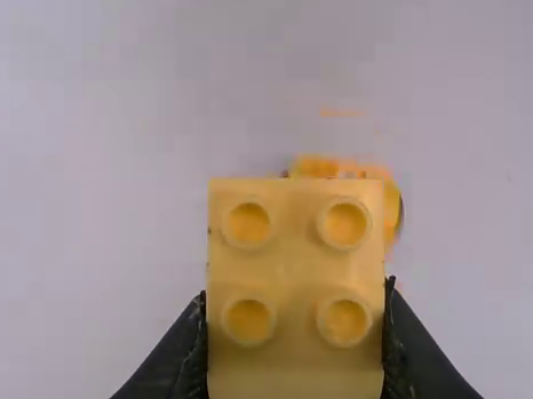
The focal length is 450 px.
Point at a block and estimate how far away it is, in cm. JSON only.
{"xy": [296, 264], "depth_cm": 8.4}
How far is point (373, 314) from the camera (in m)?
0.081
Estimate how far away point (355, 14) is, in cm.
27.2
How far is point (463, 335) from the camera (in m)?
0.232
